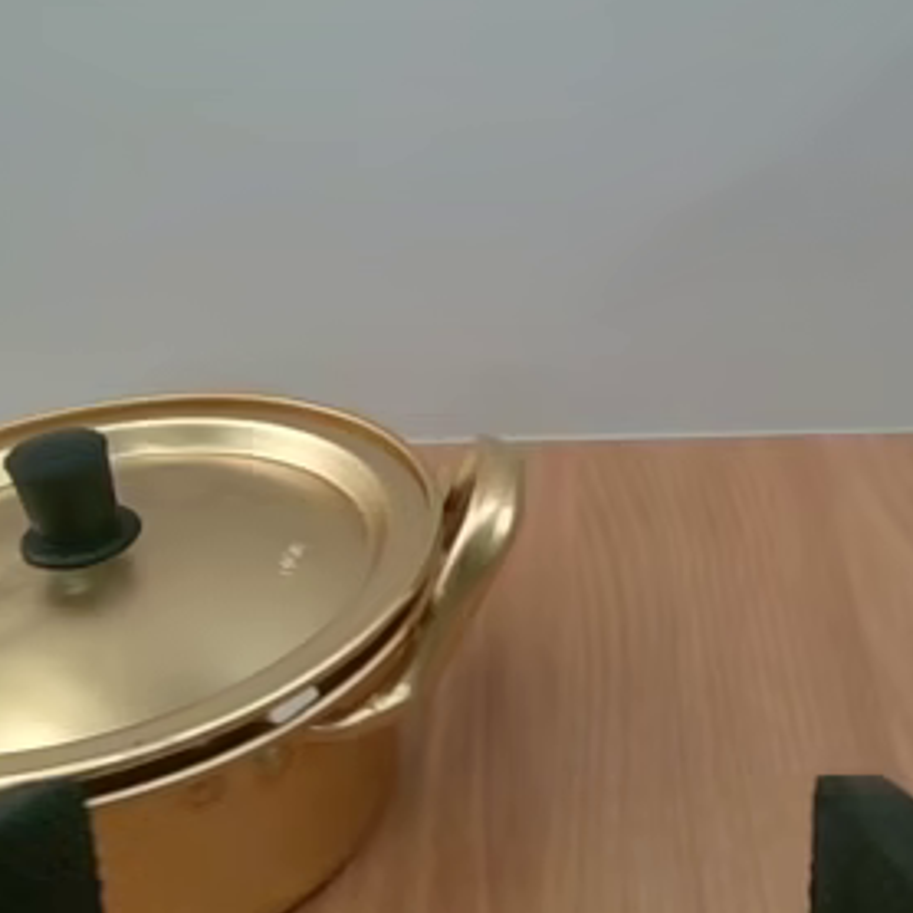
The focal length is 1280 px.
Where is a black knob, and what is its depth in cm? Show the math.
Pixel: (60, 471)
Endpoints: (60, 433), (85, 562)
Apparent size = sqrt((85 - 60)^2 + (562 - 433)^2) = 131 px
True size: about 2.8 cm
Distance from the camera = focal length * true size / apparent size = 1280 * 2.8 / 131 = 27.4 cm
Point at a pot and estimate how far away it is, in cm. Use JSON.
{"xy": [208, 645], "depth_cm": 25.0}
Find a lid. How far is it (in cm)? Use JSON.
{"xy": [90, 592], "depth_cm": 26.4}
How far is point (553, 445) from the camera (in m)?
0.495
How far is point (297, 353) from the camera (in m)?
0.485
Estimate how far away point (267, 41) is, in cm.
42.6
